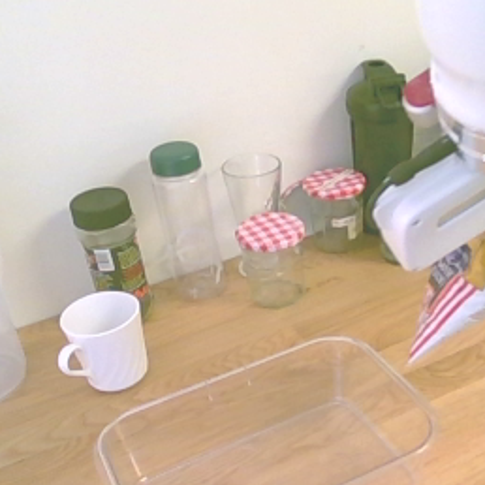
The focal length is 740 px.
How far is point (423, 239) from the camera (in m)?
0.472
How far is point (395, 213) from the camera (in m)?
0.453
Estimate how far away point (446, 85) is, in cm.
38.6
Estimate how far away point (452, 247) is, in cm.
49.8
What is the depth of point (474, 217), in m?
0.479
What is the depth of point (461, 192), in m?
0.447
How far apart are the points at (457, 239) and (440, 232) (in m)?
0.023
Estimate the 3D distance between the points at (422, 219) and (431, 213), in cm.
0.7
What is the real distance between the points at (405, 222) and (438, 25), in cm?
13.5
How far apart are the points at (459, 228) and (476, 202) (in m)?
0.021
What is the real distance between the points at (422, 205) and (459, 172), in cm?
3.0
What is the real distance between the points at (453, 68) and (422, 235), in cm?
12.9
